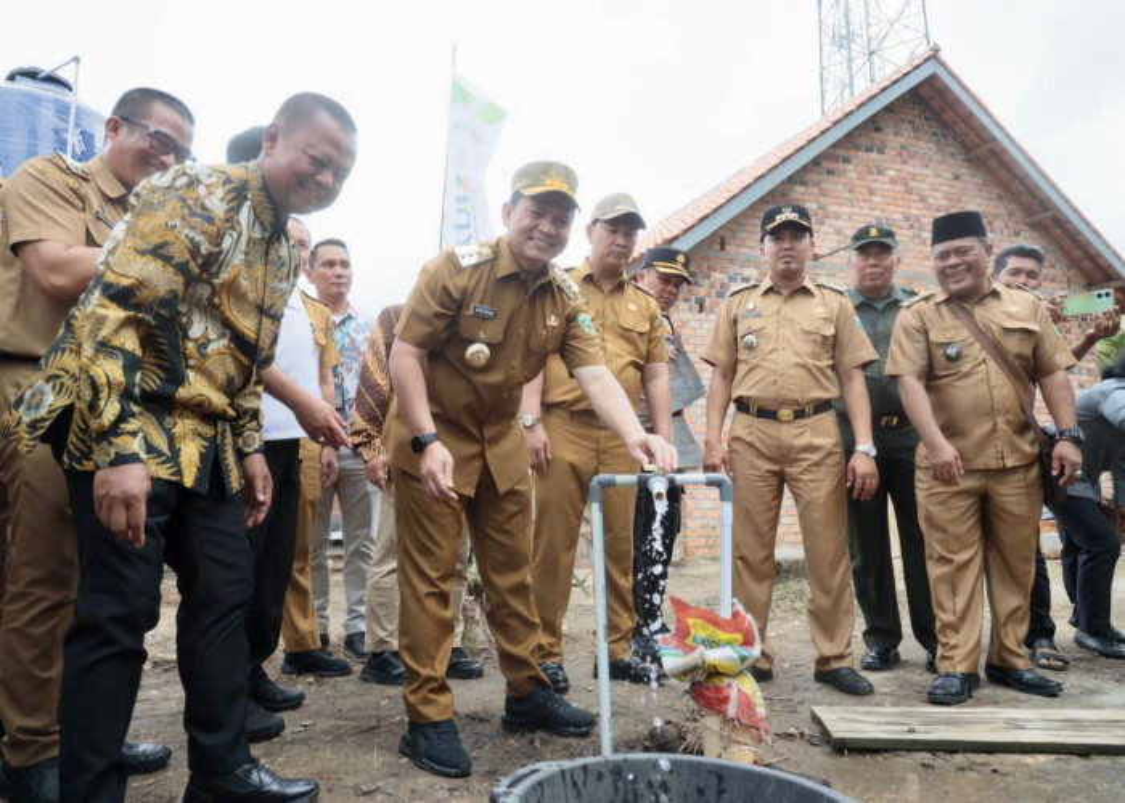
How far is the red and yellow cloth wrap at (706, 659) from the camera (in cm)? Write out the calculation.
Edge pixels: (670, 597), (763, 738)
True size ≈ 42.0 cm
Size in the image = sqrt((763 - 670)^2 + (738 - 597)^2) = 169 px
Focal length ≈ 790 px
Depth = focal length * true size / size in the image = 790 * 42.0 / 169 = 196.3 cm
